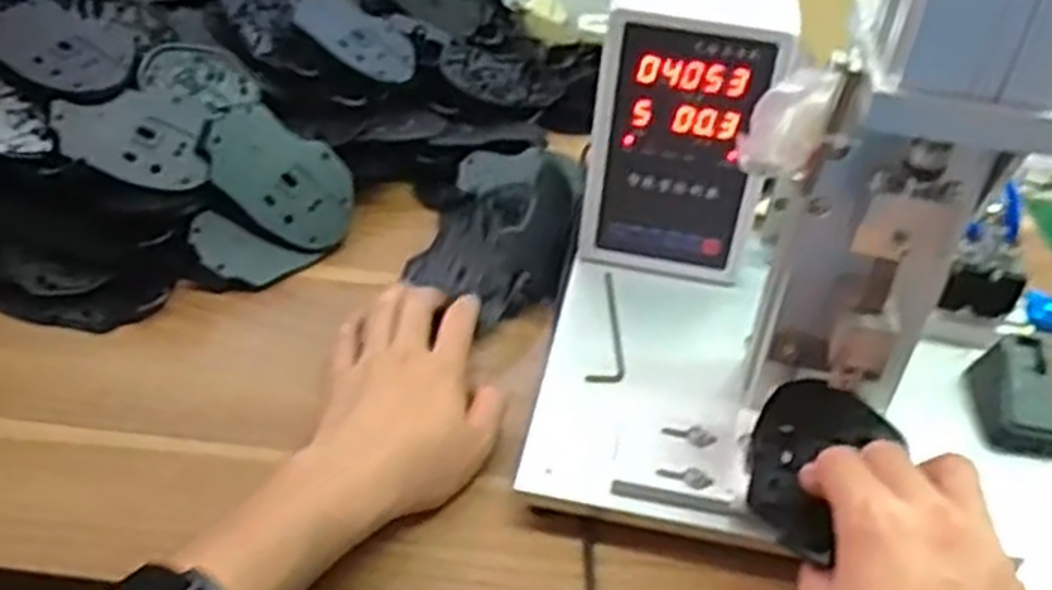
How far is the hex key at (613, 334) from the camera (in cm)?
59.4
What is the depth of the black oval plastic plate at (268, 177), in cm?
65.7
